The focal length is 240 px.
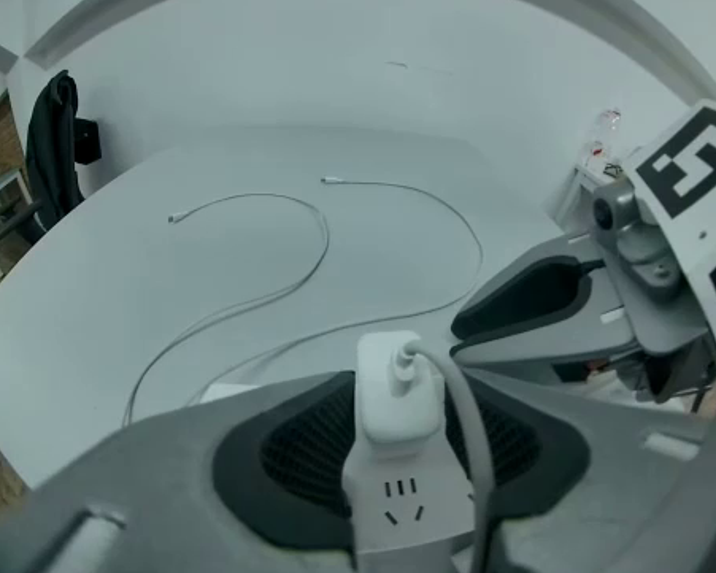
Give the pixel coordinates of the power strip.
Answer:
(407, 515)

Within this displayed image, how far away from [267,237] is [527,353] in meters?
0.30

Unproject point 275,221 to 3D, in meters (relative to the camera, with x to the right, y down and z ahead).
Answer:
(-0.117, -0.089, 0.325)

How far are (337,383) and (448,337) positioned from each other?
0.15 metres

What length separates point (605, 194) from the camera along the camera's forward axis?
0.256 ft

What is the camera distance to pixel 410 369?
94 mm

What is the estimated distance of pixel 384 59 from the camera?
2.066ft

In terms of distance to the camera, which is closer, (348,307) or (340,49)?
(348,307)

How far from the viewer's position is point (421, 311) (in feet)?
0.73

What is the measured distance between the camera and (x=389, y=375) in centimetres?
9.8

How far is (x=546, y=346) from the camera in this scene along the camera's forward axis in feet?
0.31

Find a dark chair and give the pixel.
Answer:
(56,135)

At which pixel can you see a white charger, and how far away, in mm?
(399, 391), 92 mm

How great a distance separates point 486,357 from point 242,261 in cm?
26.1

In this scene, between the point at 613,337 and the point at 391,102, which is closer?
the point at 613,337

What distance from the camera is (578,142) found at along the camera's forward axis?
66.8 cm

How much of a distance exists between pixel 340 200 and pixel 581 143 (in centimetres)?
117.0

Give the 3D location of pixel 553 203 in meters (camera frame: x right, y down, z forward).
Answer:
(0.961, -0.400, 0.899)

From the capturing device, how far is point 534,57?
49.5 cm

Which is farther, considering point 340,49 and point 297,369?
point 340,49
